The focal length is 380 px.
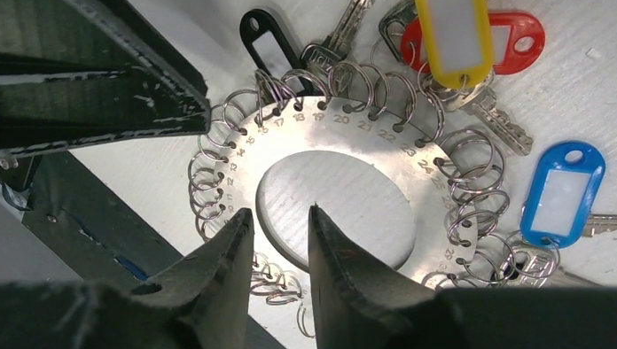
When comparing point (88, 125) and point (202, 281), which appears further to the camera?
point (88, 125)

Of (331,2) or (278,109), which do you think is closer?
(331,2)

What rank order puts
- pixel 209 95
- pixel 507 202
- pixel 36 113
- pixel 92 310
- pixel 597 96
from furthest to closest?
pixel 209 95 → pixel 507 202 → pixel 597 96 → pixel 36 113 → pixel 92 310

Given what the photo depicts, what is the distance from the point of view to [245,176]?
20.9 cm

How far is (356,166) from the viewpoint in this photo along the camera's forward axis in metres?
0.19

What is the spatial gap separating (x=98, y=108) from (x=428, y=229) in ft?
0.50

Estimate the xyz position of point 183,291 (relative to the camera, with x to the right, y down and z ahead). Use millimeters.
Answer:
(-23, 22, 69)

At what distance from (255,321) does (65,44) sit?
227mm

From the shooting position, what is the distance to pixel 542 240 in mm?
174

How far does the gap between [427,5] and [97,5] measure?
109mm

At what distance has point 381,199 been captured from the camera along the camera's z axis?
191 mm

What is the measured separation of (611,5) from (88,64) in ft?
0.55

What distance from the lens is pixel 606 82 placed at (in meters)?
0.14

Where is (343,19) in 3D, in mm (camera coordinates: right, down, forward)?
(14, -63, 156)

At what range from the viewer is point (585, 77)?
141 millimetres

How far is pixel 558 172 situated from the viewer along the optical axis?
15.9 cm

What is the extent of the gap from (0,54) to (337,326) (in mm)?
114

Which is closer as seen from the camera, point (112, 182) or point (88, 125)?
point (88, 125)

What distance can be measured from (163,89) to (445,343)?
0.11 metres

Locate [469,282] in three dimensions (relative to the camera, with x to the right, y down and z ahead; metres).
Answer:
(0.080, 0.054, 0.196)

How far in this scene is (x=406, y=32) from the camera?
0.15 meters

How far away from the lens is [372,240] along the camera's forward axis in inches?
8.06

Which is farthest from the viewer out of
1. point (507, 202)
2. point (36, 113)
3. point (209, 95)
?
point (209, 95)
